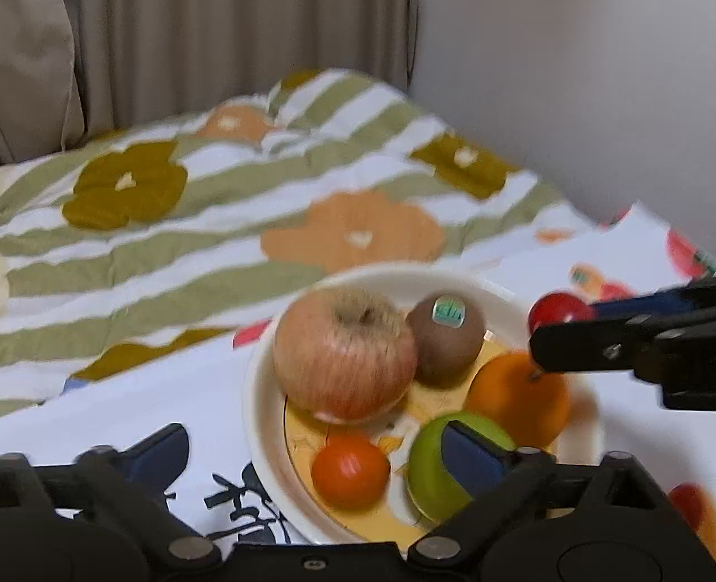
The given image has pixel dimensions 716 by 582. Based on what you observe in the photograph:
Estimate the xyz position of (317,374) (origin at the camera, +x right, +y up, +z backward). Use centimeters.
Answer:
(-1.8, -3.7, -18.3)

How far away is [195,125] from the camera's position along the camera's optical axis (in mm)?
968

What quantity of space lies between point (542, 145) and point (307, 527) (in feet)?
3.590

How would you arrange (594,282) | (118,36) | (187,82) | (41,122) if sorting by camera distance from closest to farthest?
1. (594,282)
2. (41,122)
3. (118,36)
4. (187,82)

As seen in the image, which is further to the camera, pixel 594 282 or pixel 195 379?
pixel 594 282

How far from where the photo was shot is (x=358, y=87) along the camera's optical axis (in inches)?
38.06

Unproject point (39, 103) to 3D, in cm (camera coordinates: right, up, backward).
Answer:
(-72.7, 47.3, -70.3)

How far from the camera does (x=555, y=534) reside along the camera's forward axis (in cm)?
5.9

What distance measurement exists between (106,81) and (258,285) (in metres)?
0.791

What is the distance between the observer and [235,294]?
54.3 centimetres

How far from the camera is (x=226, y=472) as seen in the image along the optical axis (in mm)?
200

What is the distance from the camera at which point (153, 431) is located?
0.696ft

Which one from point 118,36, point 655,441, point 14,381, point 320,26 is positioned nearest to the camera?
point 655,441

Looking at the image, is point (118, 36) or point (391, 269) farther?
point (118, 36)

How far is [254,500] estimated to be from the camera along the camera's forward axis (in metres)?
0.191

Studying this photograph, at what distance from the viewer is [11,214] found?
2.156ft

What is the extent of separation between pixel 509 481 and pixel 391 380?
0.110 metres

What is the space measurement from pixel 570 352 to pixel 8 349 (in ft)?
2.128

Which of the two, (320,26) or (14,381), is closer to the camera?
(14,381)

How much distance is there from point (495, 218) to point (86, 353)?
693 mm

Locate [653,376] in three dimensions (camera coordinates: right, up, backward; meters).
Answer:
(0.083, -0.021, -0.093)

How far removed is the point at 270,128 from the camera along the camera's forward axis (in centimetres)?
95.8

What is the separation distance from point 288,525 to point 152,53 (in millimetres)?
1163
